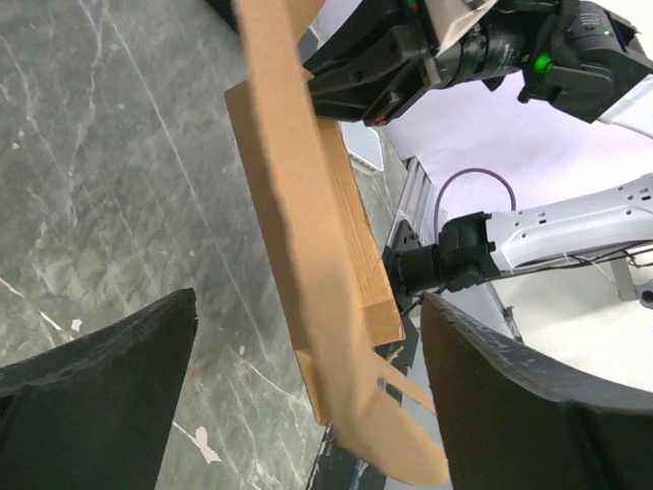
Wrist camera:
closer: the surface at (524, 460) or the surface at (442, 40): surface at (524, 460)
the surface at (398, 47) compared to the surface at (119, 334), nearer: surface at (119, 334)
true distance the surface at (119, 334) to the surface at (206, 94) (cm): 38.4
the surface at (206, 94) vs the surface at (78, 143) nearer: surface at (78, 143)
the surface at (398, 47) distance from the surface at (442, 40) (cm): 2.8
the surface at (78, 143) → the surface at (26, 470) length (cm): 30.5
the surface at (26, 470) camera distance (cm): 6.4
